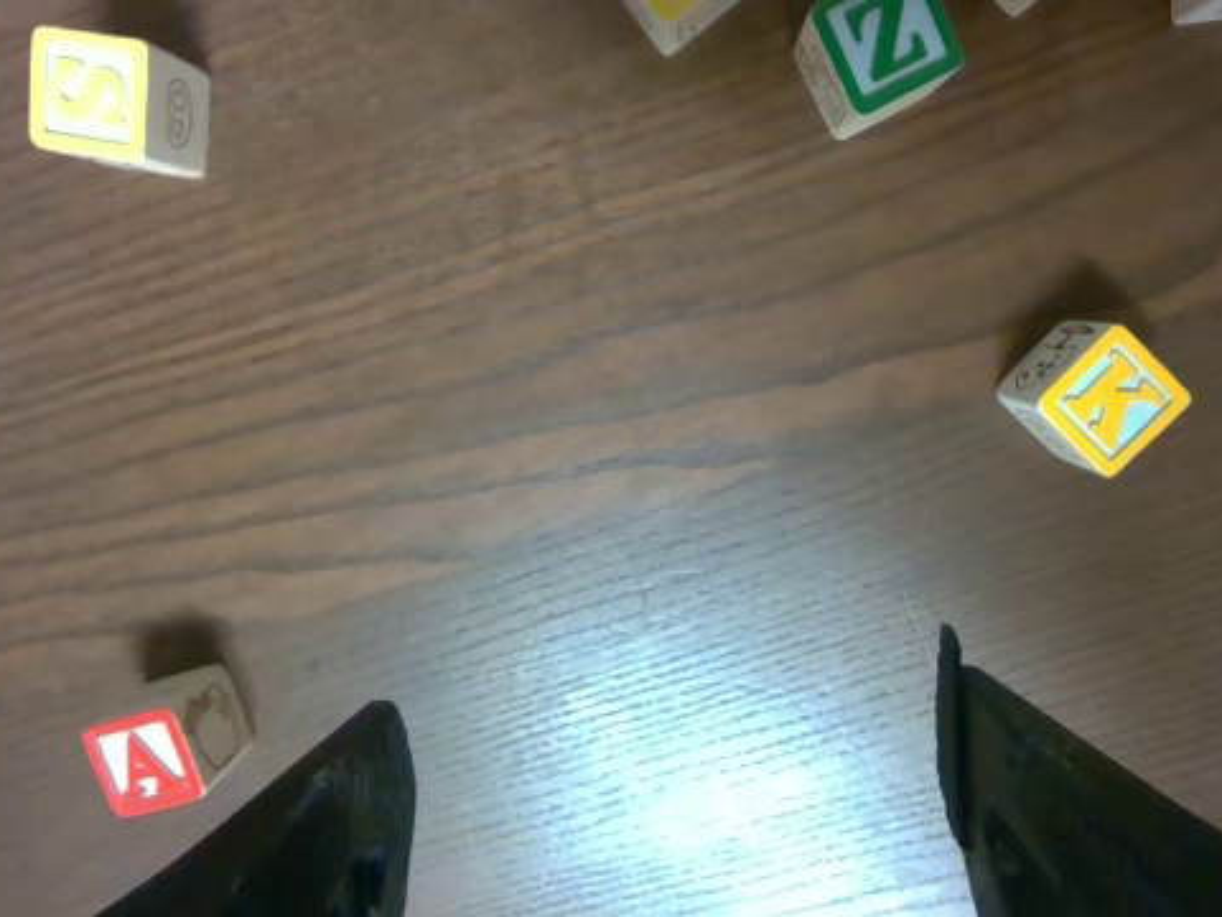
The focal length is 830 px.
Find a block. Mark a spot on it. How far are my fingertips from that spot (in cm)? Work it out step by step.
Where the fingertips would meet: pixel (649, 758), depth ~ 9.5 cm
Block: pixel (1093, 393), depth ~ 21.5 cm
Forward = object depth - fingertip depth = 21.5 - 9.5 = 12.0 cm
Right of the fingertips ~ 11.6 cm
Down from the fingertips ~ -5.1 cm
Distance = sqrt(forward**2 + right**2 + down**2) = sqrt(12.0**2 + 11.6**2 + (-5.1)**2) = 17.5 cm
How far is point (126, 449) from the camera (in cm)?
25.6
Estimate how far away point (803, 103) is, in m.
0.234
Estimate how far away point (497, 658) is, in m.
0.264
